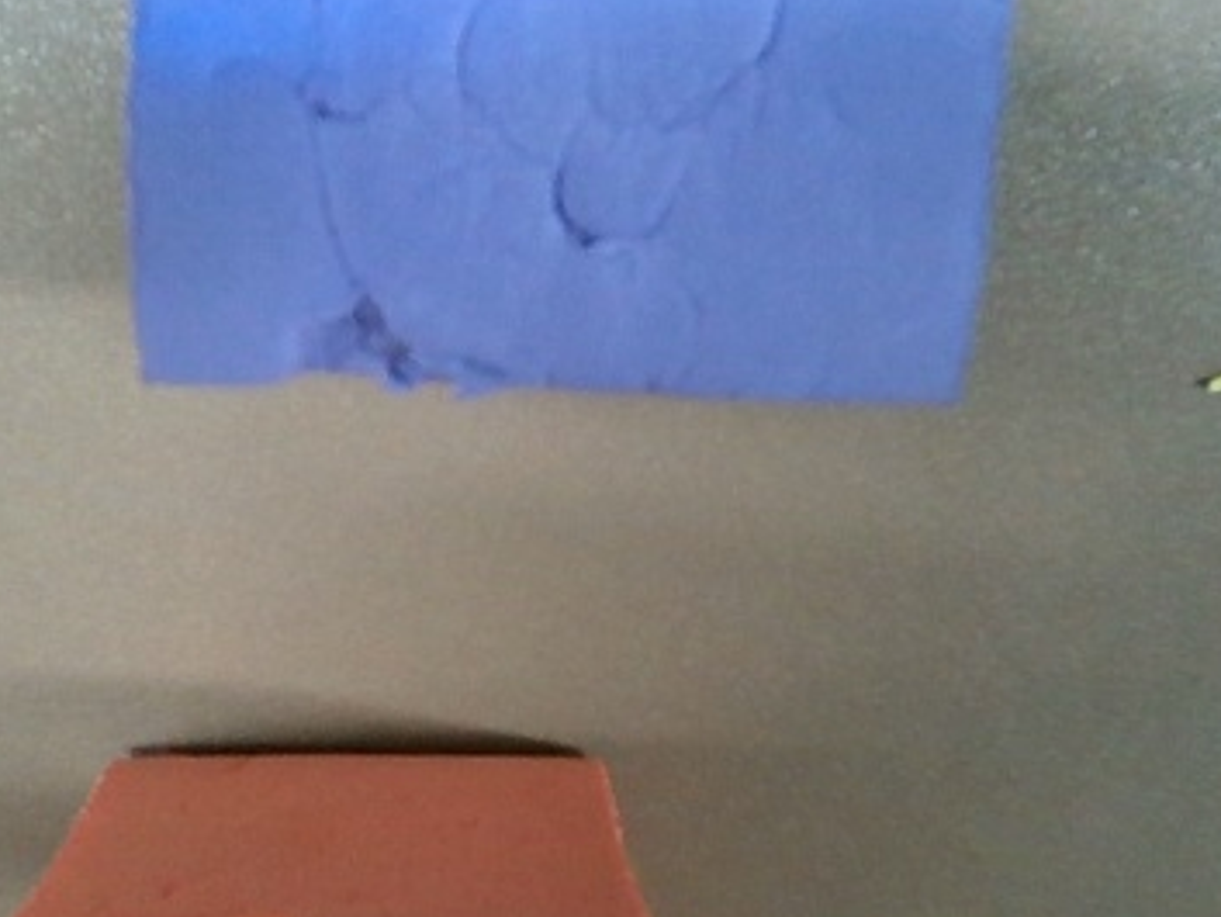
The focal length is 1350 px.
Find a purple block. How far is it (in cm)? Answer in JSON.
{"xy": [572, 64], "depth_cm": 9.2}
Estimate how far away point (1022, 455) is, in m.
0.16
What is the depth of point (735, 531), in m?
0.16
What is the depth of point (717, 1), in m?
0.09
